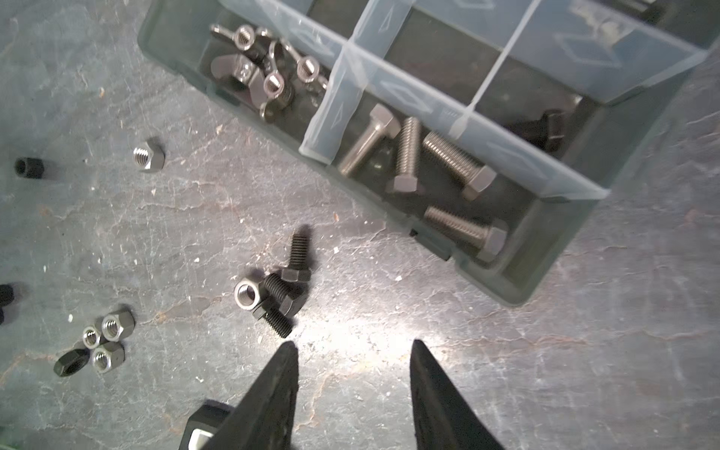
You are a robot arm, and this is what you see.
<question>Figure out the depth difference between the silver nut located at (246, 294) and the closer spot at (244, 429)
Measure in inches. Tell me briefly.</question>
<answer>About 5.9 inches.</answer>
<question>Figure out the depth difference between the spot at (139, 342) and the closer spot at (388, 358)
Measure in inches. Tell me briefly.</question>
<answer>About 2.1 inches.</answer>
<question>Figure out the depth difference between the spot at (100, 216) and the closer spot at (362, 90)
Measure in inches. Tell me briefly.</question>
<answer>About 2.8 inches.</answer>
<question>Figure out the depth difference between the spot at (451, 324) and the closer spot at (427, 422)
Measure in inches. Tell me briefly.</question>
<answer>About 4.2 inches.</answer>
<question>I'd like to know the distance between the silver nut located at (246, 294) and the spot at (427, 422). Measure in inches. Answer in a sentence.</question>
<answer>I get 6.9 inches.</answer>
